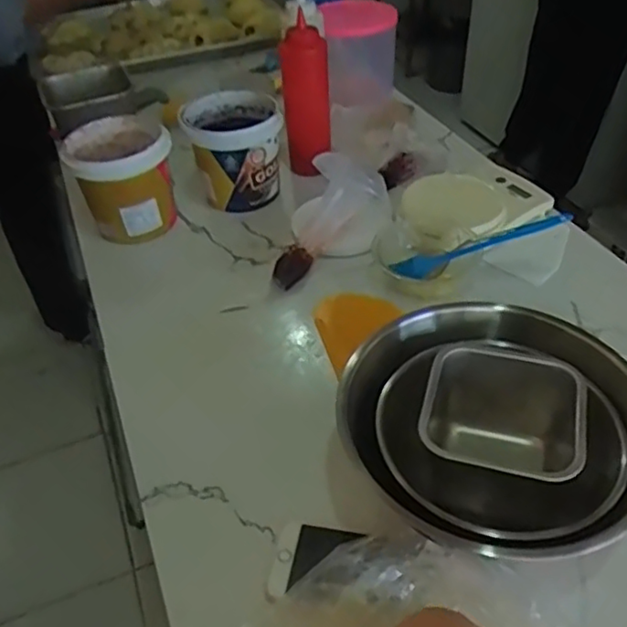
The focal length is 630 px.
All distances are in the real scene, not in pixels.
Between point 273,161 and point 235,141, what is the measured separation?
69 millimetres

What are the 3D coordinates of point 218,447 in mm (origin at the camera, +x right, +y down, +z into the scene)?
(-106, 151, 708)

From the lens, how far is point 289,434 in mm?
702

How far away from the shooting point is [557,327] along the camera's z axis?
488mm

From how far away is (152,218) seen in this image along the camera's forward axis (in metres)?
0.800

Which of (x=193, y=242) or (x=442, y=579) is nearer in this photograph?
(x=442, y=579)

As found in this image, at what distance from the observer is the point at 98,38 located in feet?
4.231

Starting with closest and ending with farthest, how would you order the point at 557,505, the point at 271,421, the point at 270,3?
the point at 557,505, the point at 271,421, the point at 270,3

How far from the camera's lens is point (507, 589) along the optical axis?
0.424m

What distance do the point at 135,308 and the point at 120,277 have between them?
0.227ft

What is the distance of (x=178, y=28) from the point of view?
127.5 centimetres

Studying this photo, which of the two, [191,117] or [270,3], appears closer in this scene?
[191,117]

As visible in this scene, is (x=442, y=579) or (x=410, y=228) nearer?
(x=442, y=579)

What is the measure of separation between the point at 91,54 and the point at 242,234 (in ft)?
2.124

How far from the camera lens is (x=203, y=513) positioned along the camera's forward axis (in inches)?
24.74

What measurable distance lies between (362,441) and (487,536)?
115 mm

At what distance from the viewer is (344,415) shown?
0.505 m

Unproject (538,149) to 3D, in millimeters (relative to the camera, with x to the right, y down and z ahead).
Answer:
(740, -539, 2067)

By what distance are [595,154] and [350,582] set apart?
1858 millimetres

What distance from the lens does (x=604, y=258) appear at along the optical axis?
74.8cm

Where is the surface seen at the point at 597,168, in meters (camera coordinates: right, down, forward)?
(0.894, -0.456, 1.982)

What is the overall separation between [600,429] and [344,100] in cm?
70.7

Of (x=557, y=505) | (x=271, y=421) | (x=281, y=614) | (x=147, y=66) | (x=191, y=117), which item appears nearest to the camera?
(x=281, y=614)
